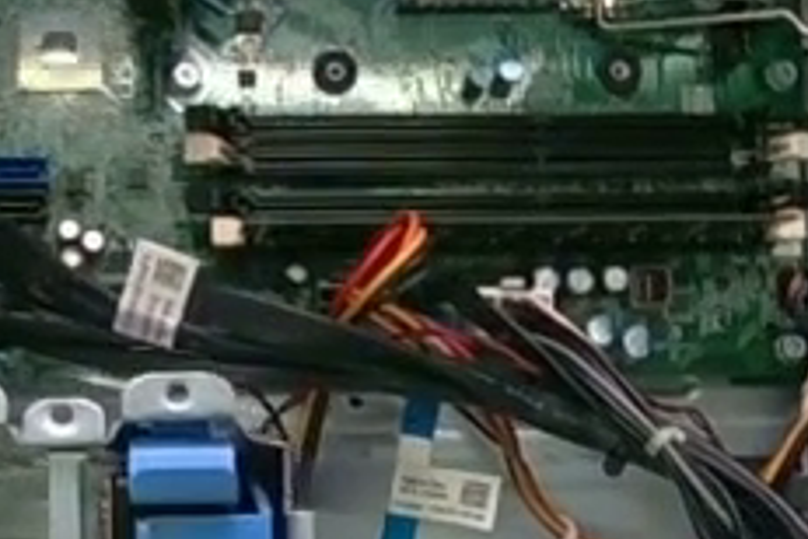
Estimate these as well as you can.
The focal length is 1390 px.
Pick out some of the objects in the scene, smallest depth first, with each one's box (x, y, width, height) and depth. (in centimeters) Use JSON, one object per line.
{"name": "blue plastic latch", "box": [126, 438, 115, 73], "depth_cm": 21.1}
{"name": "black RAM slot", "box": [210, 206, 556, 56], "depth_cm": 34.4}
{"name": "black RAM slot", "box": [192, 186, 588, 42], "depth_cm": 34.8}
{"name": "black RAM slot", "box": [189, 112, 567, 70], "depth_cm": 35.2}

